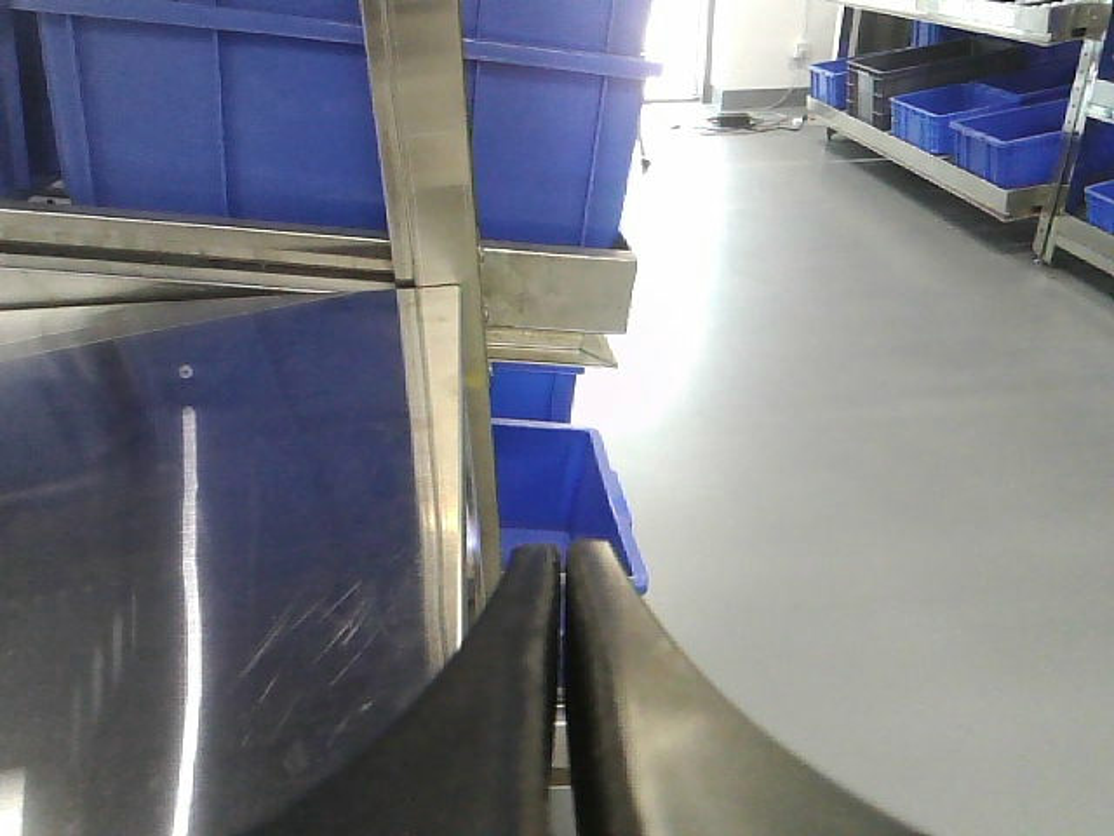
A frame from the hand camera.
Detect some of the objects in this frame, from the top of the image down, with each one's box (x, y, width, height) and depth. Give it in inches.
- blue plastic bin: [14, 0, 642, 247], 26.8 in
- metal shelf rack: [0, 0, 635, 648], 26.0 in
- metal shelf rack: [1034, 38, 80, 235], 103.5 in
- blue plastic bin: [891, 82, 129, 73], 133.1 in
- blue plastic bin: [954, 99, 113, 89], 112.2 in
- blue plastic bin: [1084, 181, 30, 52], 103.7 in
- blue plastic bin: [493, 420, 156, 174], 51.1 in

